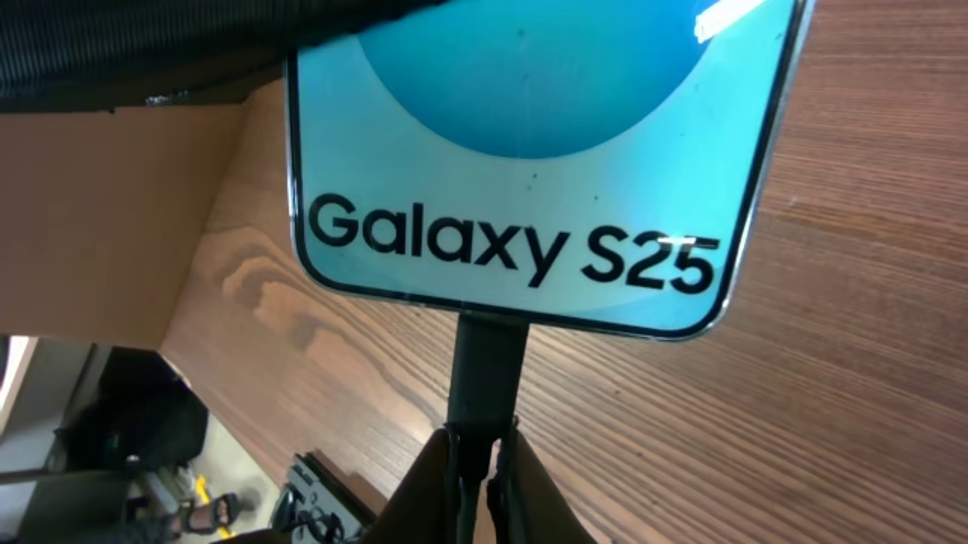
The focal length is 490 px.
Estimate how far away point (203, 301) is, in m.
0.695
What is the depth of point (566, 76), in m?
0.068
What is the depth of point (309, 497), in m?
0.462
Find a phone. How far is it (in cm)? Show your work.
Location: (533, 136)
Edge pixels: (289, 169), (766, 169)
Apparent size = 766 - 289 = 477 px
Physical size ≈ 7.0 cm
Distance = focal length · physical size / apparent size = 490 · 7.0 / 477 = 7.2 cm
